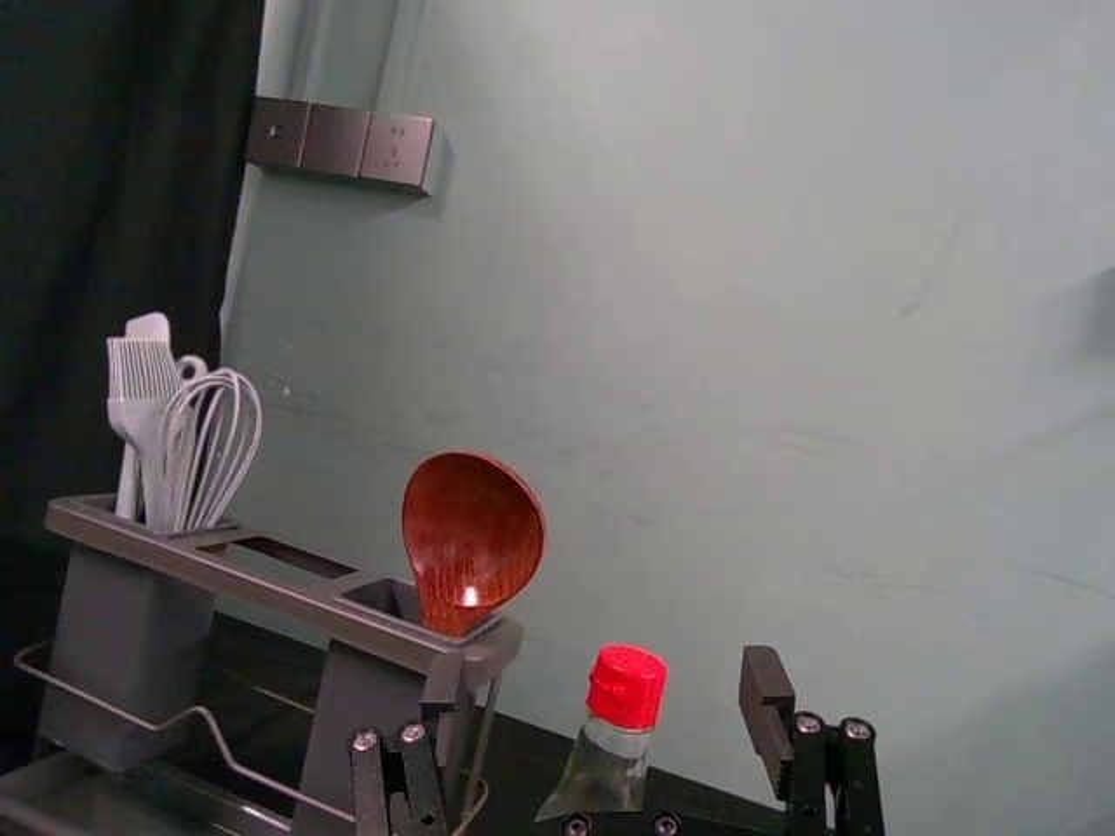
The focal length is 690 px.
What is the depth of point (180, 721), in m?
0.358
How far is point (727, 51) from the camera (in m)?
0.804
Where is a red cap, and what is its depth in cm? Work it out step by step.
Location: (629, 678)
Edges: (616, 727), (635, 649)
Size in pixels = √((635 − 616)² + (727 − 649)²) = 80 px
True size ≈ 3.0 cm
Depth = focal length × true size / size in pixels = 690 × 3.0 / 80 = 25.9 cm
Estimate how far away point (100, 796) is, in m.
0.353
